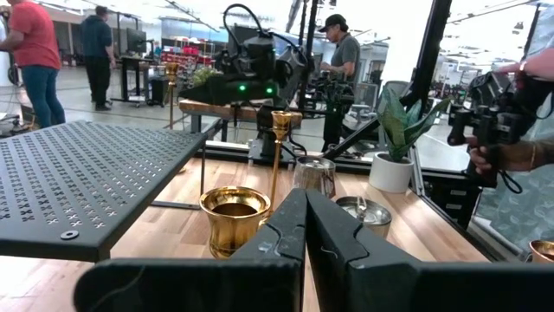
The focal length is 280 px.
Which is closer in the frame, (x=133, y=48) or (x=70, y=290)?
(x=70, y=290)

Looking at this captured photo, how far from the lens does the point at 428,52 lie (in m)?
0.661

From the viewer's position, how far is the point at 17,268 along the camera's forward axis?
322mm

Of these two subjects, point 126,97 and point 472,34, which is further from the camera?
point 126,97

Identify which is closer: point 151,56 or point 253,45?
point 253,45

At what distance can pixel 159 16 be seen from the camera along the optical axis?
3.733m

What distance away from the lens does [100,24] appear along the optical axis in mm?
3428

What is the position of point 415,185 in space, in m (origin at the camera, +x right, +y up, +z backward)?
(0.340, -0.067, -0.697)

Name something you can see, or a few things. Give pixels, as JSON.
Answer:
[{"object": "wide brass cup", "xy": [235, 217]}]

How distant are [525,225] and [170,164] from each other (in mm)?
2433

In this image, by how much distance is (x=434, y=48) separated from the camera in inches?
25.86

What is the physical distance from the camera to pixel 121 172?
285mm

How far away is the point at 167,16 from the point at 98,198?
421.4 cm

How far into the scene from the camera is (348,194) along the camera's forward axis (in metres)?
0.651

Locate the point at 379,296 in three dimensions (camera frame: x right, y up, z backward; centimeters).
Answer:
(1.6, -2.2, -4.5)

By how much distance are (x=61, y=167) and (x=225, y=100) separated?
0.321 meters

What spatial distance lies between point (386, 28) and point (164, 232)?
4005mm

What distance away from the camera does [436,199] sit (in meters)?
0.805
